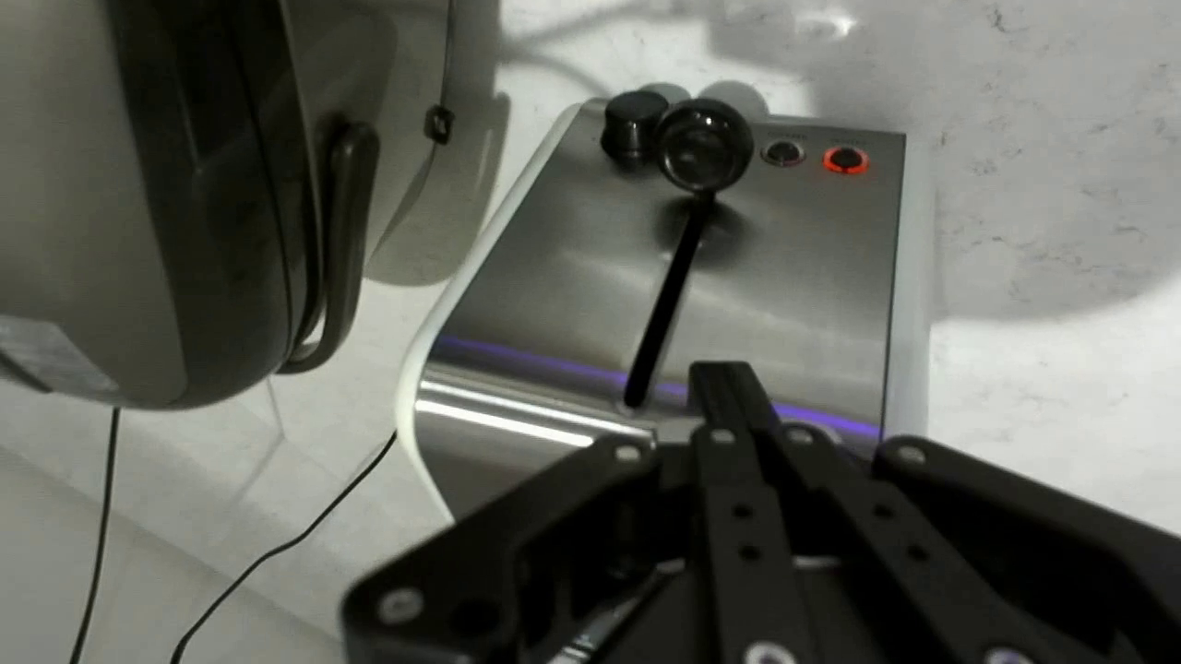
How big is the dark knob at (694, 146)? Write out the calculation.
Physical size ≈ 3.0 cm
Edge pixels: (657, 151), (752, 140)
Size in the image = √((752 − 657)² + (151 − 140)²) = 96 px
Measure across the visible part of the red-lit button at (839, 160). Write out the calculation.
Physical size ≈ 1.6 cm
Edge pixels: (823, 160), (868, 160)
Size in the image = 868 − 823 = 45 px
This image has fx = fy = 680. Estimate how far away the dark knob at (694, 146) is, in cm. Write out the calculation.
Distance = focal length × physical size ÷ size in the image = 680 × 3.0 ÷ 96 = 21.2 cm
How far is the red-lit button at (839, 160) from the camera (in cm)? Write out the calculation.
Distance = focal length × physical size ÷ size in the image = 680 × 1.6 ÷ 45 = 24.2 cm
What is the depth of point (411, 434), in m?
0.21
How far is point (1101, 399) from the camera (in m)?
0.36
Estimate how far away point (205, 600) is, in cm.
69.7
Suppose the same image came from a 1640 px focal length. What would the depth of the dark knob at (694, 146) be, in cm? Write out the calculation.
Distance = focal length × physical size ÷ size in the image = 1640 × 3.0 ÷ 96 = 51.2 cm
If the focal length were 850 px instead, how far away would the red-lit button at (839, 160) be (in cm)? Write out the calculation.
Distance = focal length × physical size ÷ size in the image = 850 × 1.6 ÷ 45 = 30.2 cm
